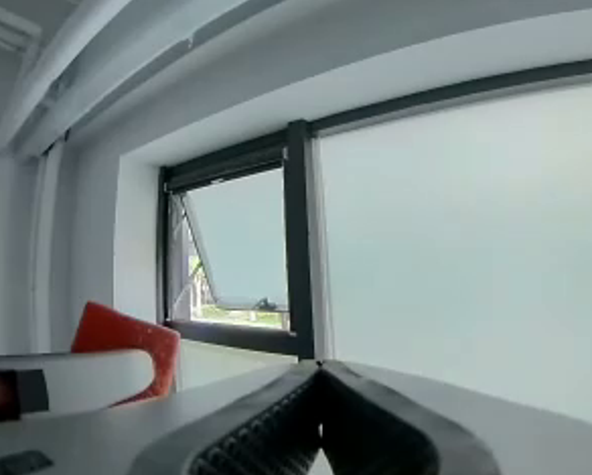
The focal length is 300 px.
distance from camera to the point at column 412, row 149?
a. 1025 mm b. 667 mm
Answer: a
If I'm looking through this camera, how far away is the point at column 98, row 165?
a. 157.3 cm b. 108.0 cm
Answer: a
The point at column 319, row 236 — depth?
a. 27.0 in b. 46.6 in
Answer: b
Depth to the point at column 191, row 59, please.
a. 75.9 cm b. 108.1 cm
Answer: b
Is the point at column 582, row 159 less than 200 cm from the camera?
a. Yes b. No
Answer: a
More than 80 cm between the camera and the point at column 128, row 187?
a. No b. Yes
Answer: b
